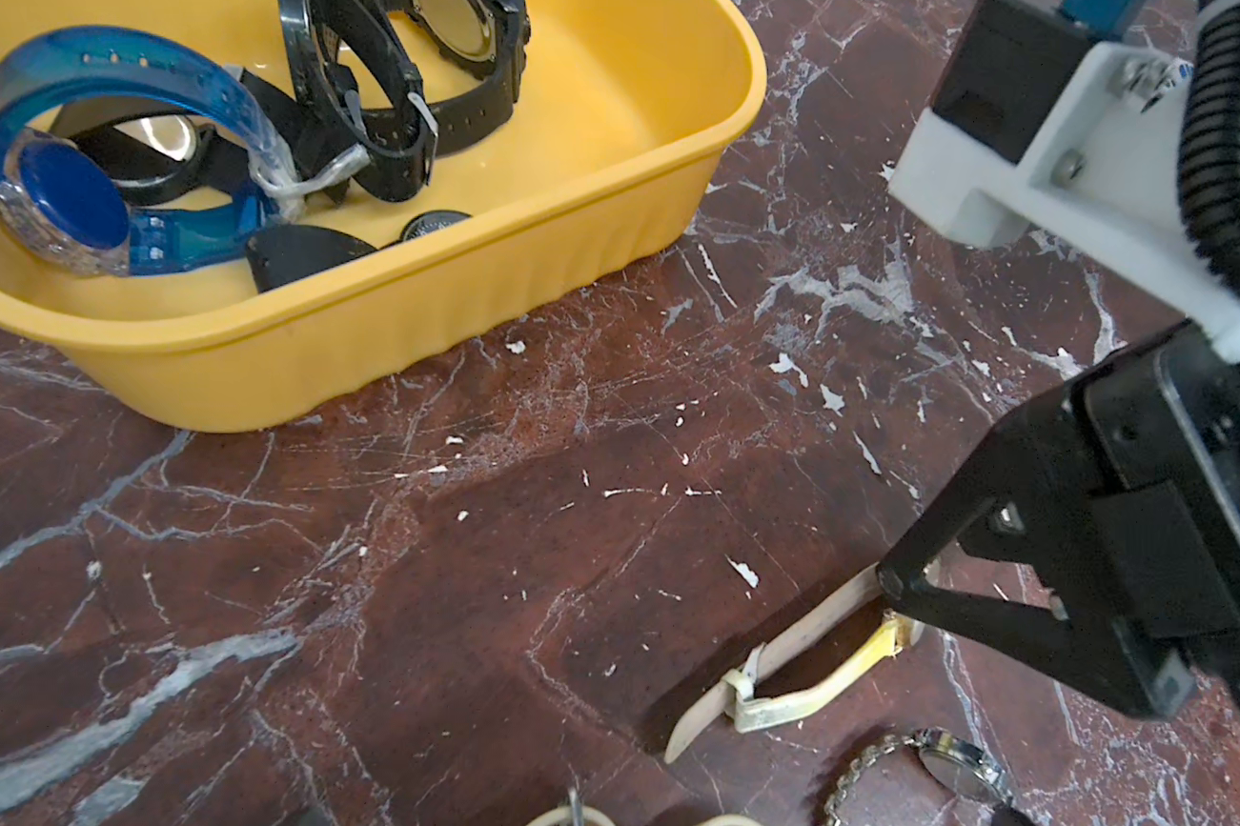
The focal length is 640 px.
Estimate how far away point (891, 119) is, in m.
0.35
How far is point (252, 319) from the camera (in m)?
0.14
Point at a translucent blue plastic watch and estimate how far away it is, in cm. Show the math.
Pixel: (48, 191)
Edges: (120, 274), (156, 36)
Size in the image = √((156 − 120)² + (274 − 36)²) = 241 px
Physical size ≈ 7.1 cm
Depth = focal length × physical size ÷ size in the image = 640 × 7.1 ÷ 241 = 18.9 cm
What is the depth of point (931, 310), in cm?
29.8
